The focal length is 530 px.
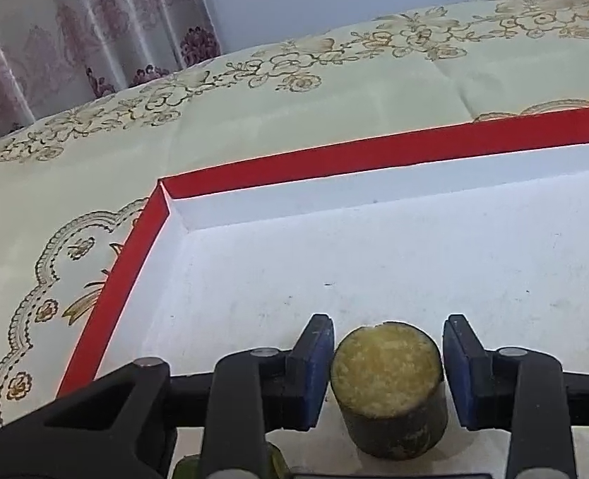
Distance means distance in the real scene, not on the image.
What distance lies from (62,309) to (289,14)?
101.1 cm

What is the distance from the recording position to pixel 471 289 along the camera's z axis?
208mm

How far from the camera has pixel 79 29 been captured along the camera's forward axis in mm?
942

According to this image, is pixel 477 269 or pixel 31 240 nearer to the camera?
pixel 477 269

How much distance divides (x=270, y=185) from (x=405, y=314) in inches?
4.01

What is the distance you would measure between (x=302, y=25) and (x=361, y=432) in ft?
3.672

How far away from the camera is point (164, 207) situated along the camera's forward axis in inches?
10.96

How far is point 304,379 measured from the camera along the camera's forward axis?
0.109m

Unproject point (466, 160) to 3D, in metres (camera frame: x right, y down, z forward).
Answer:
(0.083, -0.039, 0.246)

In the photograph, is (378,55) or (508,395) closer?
(508,395)

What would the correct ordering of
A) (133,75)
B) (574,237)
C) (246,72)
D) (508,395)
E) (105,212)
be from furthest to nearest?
(133,75) > (246,72) > (105,212) > (574,237) > (508,395)

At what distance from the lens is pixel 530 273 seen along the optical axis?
20.4cm

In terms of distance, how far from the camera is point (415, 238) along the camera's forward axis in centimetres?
23.9

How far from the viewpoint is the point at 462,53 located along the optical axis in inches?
15.24

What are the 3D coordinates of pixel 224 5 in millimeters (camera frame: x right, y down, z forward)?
(-182, -548, 1167)

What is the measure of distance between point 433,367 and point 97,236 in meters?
0.250

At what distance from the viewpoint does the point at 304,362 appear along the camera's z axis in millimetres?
114

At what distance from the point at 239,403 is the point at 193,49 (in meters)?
1.272

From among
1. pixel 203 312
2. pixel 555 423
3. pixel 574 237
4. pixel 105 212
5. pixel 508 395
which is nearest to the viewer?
pixel 555 423

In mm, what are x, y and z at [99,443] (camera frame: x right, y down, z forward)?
(-30, 30, 71)

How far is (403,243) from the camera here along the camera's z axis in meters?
0.239

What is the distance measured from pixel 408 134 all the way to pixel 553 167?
0.075 meters

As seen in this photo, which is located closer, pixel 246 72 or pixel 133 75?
pixel 246 72
